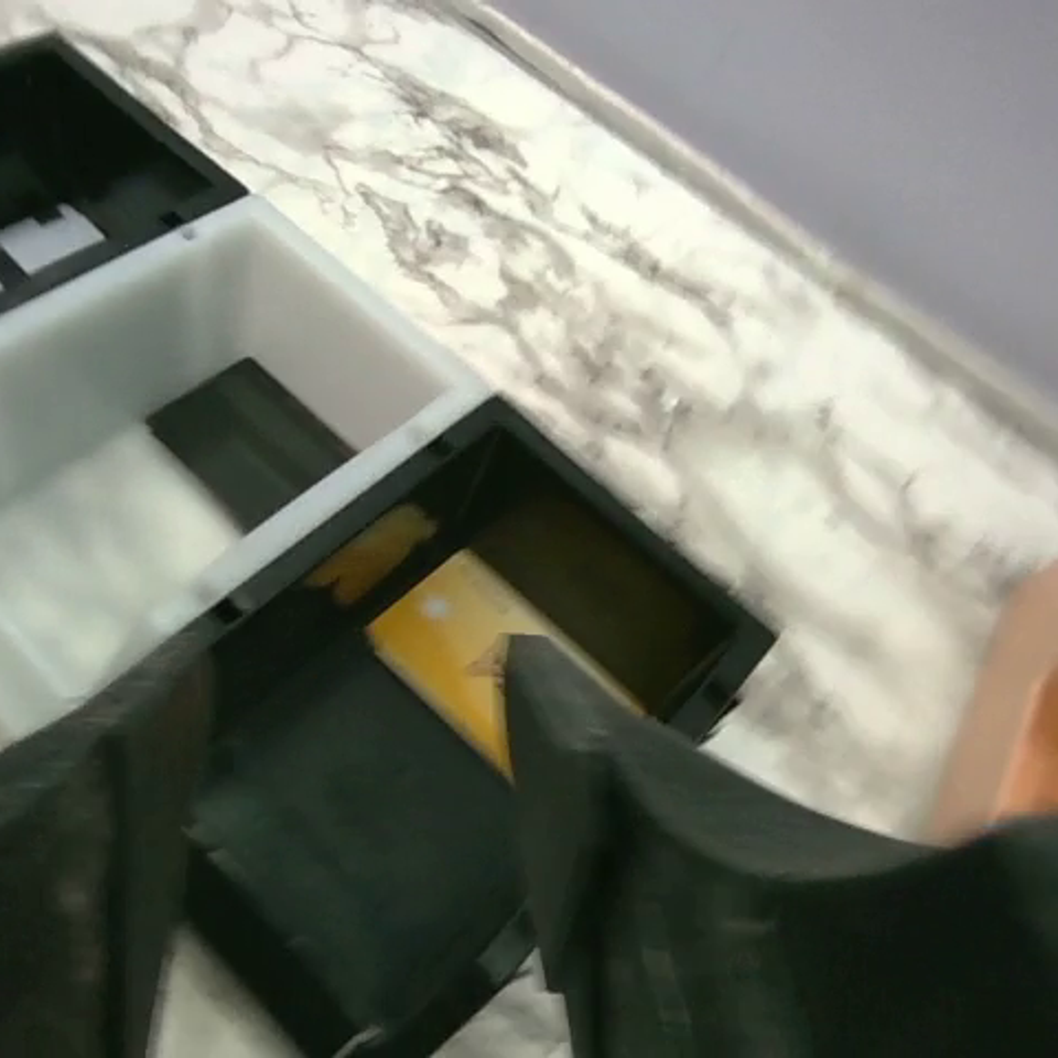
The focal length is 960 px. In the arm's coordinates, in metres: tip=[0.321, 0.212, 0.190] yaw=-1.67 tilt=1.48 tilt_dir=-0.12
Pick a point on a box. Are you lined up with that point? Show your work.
Box: at (65, 373)
Spot straight below the gripper: (286, 919)
Offset right in the image ≈ -0.087 m
Offset up in the image ≈ 0.161 m
Image right, in the arm's axes = (cos(yaw), sin(yaw)) = (cos(-1.67), sin(-1.67)) = (-0.099, -0.995)
Image up, in the arm's axes = (-sin(yaw), cos(yaw)) = (0.995, -0.099)
Move = offset right × image right + offset up × image up = -0.087 × (-0.099, -0.995) + 0.161 × (0.995, -0.099) = (0.169, 0.071) m
Goal = tip + move = (0.321, 0.212) + (0.169, 0.071) = (0.490, 0.283) m
Distance to move = √(0.169² + 0.071²) = 0.183 m
Lined up (within 0.02 m)? 0.183 ≥ 0.02, so no
